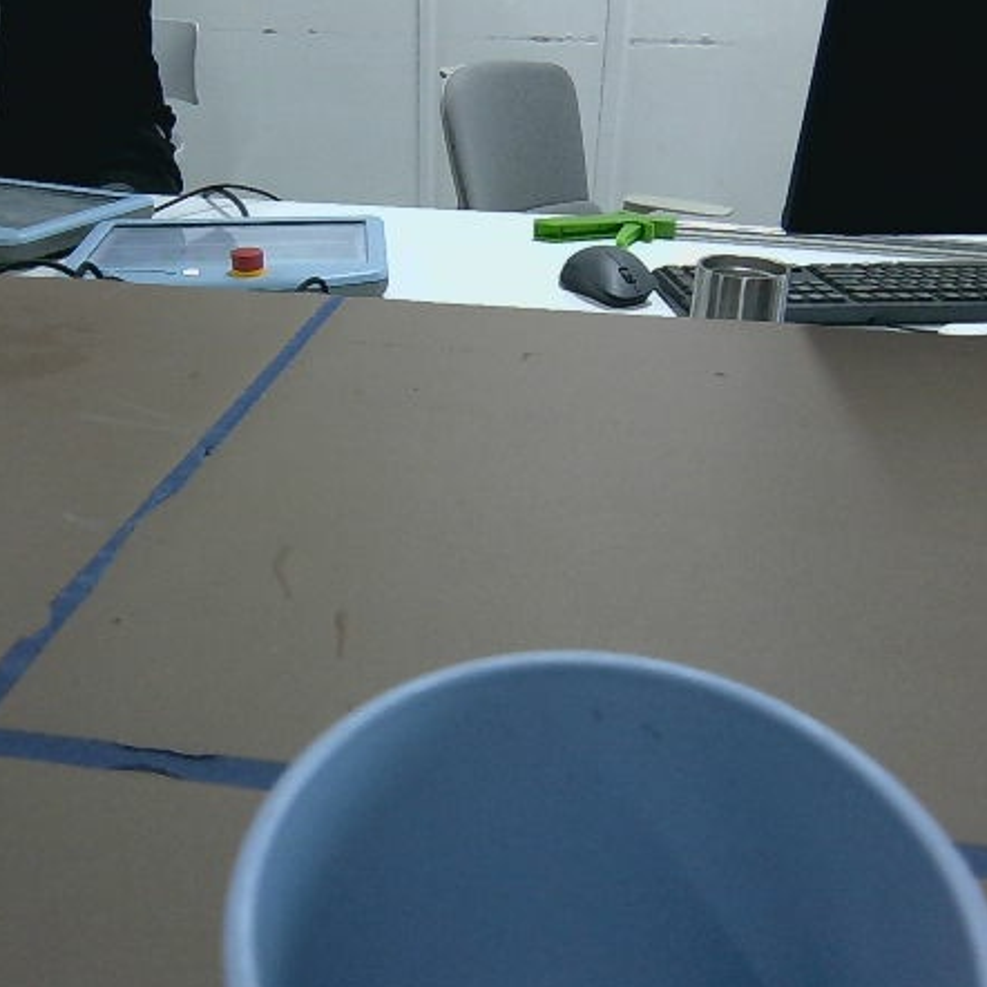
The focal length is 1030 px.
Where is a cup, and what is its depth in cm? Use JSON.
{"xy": [572, 822], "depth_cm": 15.3}
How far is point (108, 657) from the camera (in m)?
0.312
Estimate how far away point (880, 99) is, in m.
0.625
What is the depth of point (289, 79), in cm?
248.6
